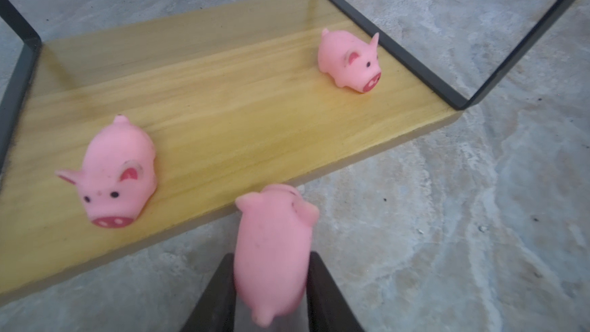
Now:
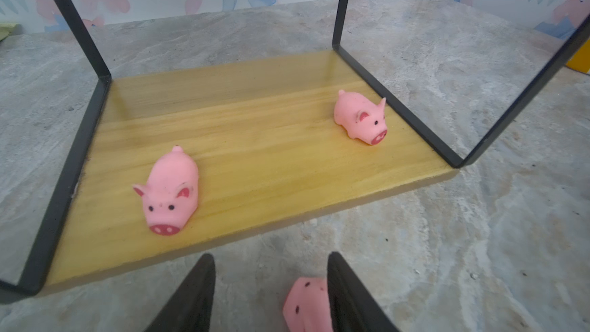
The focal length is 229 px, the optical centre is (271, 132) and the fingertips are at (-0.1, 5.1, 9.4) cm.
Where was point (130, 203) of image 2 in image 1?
[72, 192]
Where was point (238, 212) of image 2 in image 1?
[208, 189]
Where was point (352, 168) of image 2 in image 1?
[342, 121]
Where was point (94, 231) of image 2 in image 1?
[25, 232]
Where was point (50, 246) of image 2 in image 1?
out of view
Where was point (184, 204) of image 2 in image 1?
[133, 189]
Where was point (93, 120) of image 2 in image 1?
[18, 95]
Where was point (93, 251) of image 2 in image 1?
[24, 258]
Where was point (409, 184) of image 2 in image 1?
[408, 134]
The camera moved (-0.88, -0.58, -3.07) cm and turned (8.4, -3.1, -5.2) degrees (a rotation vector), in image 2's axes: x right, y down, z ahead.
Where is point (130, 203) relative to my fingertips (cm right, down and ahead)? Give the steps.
Match in image 1: (72, 192)
Lens distortion: small
Corrected for the turn = (72, 192) rotated by (-8.4, 3.1, 5.2) degrees = (79, 208)
Parallax in x = 79 - 130 = -51 px
Pixels from centre = 79 - 271 = -192 px
Depth = (focal length * move right - pixels from centre * move ahead) / parallax = (229 * (-0.88) - (-192) * (-3.07)) / (-51) = (-201.52 - 589.44) / (-51) = -790.96 / (-51) = 15.5 cm
Right of the camera: about -9.5 cm
Down from the camera: about 4.4 cm
Offset = (right, down, depth) - fingertips = (-9.5, 4.4, 15.5) - (-0.1, 5.1, 9.4) = (-9.4, -0.7, 6.1) cm
Would closing now pinch that exact spot? no
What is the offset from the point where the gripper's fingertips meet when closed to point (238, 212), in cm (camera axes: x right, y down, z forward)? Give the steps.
Match in image 1: (208, 189)
Lens distortion: small
Corrected for the turn = (208, 189) rotated by (-8.4, 3.1, 5.2) degrees = (212, 219)
Parallax in x = 212 - 238 = -26 px
Pixels from centre = 212 - 271 = -59 px
Depth = (focal length * move right - pixels from centre * move ahead) / parallax = (229 * (-0.88) - (-59) * (-3.07)) / (-26) = (-201.52 - 181.13) / (-26) = -382.65 / (-26) = 14.7 cm
Right of the camera: about -2.1 cm
Down from the camera: about 4.8 cm
Offset = (right, down, depth) - fingertips = (-2.1, 4.8, 14.7) - (-0.1, 5.1, 9.4) = (-2.0, -0.3, 5.3) cm
Would closing now pinch that exact spot? no
